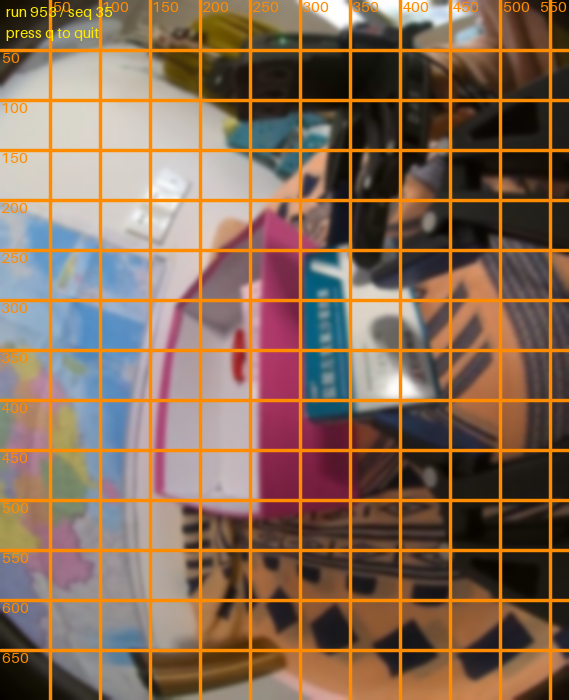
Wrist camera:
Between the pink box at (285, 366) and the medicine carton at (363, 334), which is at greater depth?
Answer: pink box
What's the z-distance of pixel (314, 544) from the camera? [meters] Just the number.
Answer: 0.216
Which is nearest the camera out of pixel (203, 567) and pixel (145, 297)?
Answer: pixel (203, 567)
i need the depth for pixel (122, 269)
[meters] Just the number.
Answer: 0.382
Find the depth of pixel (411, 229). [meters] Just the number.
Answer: 0.244
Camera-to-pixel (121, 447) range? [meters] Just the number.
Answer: 0.299
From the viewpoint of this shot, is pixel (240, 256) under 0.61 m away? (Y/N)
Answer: Y.
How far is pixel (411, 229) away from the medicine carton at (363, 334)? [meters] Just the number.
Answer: 0.176
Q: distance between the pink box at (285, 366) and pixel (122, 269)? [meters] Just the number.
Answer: 0.396
